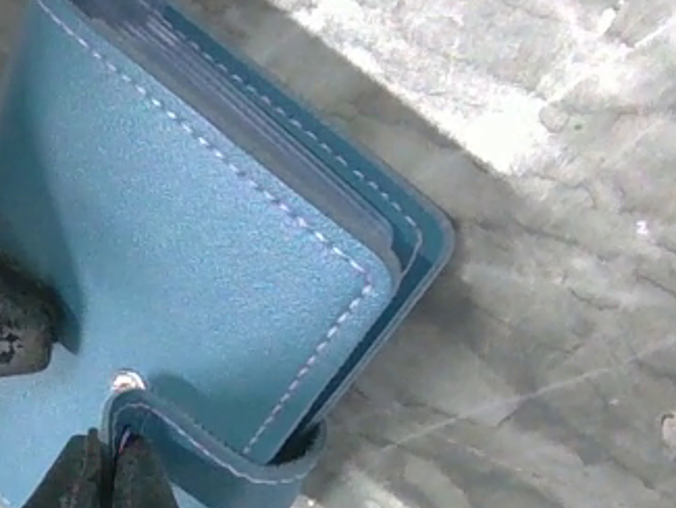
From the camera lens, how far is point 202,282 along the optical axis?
0.134 m

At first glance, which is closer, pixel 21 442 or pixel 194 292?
pixel 194 292

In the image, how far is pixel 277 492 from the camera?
142 mm

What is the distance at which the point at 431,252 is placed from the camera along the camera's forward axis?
130 millimetres

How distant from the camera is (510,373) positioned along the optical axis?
0.138 metres

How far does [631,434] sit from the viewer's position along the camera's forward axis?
0.434ft

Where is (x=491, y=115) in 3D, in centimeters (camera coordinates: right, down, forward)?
(1.9, -1.8, 12.8)

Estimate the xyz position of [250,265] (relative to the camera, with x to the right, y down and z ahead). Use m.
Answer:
(-0.013, 0.002, 0.130)

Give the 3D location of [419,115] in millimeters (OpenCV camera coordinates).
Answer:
(10, -19, 133)

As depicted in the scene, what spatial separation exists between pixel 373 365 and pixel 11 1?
92mm

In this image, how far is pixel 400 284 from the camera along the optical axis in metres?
0.130

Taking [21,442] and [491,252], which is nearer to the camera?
[491,252]

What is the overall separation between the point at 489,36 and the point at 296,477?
7.0 centimetres

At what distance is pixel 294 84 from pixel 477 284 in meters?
0.040

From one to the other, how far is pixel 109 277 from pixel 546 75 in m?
0.070

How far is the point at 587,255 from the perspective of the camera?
0.420ft

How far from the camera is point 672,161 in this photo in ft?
0.394

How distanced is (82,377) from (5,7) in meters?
0.070

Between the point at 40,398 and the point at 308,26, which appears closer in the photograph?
the point at 308,26

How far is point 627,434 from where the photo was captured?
133 mm

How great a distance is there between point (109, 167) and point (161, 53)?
0.019m
